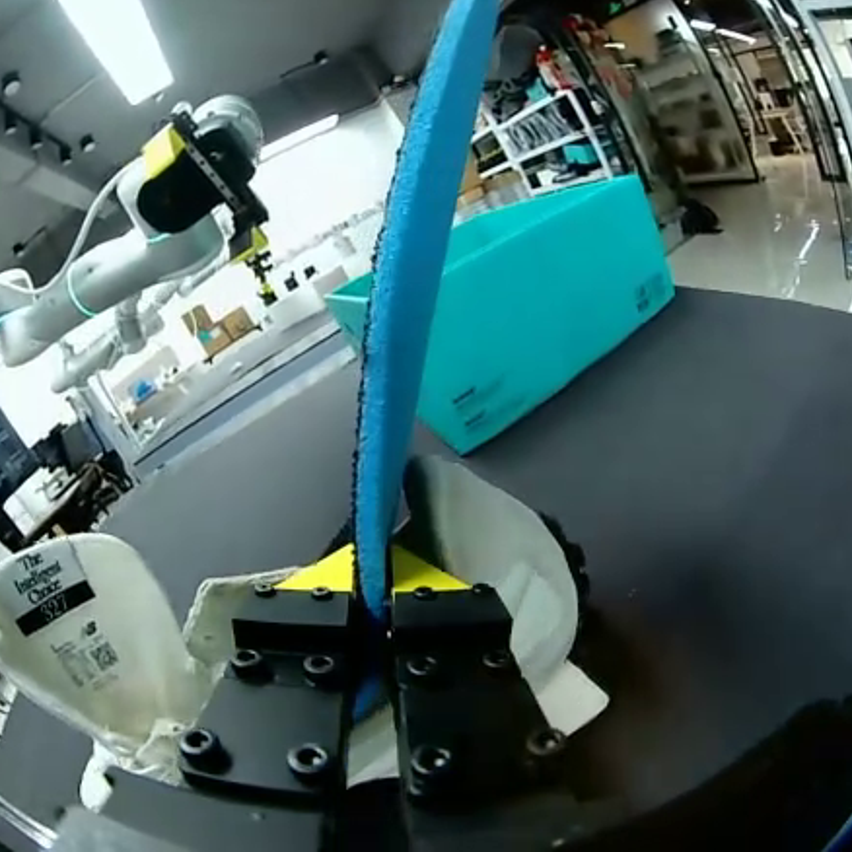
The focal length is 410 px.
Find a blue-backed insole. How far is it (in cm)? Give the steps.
Position in the image: (411, 253)
Edge pixels: (372, 286), (433, 297)
Size in the image = √((433 - 372)² + (297 - 286)²) = 62 px
True size ≈ 1.1 cm
Distance from the camera = focal length × true size / size in the image = 410 × 1.1 / 62 = 7.3 cm
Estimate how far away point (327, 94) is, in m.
3.95
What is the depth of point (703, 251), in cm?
204.9
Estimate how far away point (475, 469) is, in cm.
30.5
